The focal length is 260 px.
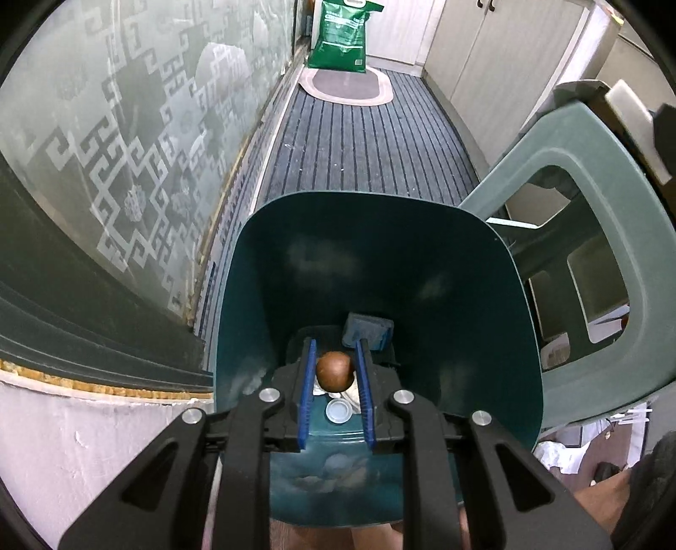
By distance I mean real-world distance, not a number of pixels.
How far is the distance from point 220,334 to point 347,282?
19.0cm

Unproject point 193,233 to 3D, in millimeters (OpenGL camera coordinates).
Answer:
(-168, 55, -269)

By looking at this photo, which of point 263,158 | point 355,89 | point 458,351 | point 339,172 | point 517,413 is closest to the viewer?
point 517,413

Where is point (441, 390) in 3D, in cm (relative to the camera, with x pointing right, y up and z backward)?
(13.2, -13.8, -28.5)

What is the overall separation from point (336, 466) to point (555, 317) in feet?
1.763

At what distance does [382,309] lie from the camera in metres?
0.382

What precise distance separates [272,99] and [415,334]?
0.610 meters

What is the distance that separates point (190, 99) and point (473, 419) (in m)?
0.325

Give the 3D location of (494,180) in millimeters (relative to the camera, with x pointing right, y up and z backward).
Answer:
(177, 111, -233)

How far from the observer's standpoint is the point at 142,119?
0.128 metres

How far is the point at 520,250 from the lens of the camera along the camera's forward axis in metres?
0.480

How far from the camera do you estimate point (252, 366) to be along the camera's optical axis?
0.198 meters

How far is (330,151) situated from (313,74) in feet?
1.882

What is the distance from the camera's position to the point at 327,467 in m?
0.320

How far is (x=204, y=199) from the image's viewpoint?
28.9 cm

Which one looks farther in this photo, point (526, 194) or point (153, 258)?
point (526, 194)

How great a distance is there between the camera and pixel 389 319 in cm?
39.7

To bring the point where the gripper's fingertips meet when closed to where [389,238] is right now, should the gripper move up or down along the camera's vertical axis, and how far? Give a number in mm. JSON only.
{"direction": "up", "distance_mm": 74}

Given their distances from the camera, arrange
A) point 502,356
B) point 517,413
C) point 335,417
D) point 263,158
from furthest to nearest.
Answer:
1. point 263,158
2. point 335,417
3. point 502,356
4. point 517,413

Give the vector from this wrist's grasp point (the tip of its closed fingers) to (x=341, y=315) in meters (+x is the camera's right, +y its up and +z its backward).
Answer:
(0.009, -0.020, -0.268)

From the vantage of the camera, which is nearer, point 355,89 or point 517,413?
point 517,413

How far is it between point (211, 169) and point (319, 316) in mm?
264

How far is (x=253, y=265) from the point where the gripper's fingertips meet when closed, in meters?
0.103

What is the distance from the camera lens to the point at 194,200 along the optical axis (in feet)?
0.847

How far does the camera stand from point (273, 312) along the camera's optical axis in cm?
29.2

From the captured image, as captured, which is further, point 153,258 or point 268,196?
point 268,196

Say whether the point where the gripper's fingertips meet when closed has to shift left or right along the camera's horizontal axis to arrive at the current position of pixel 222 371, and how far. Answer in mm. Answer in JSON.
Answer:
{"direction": "left", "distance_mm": 64}
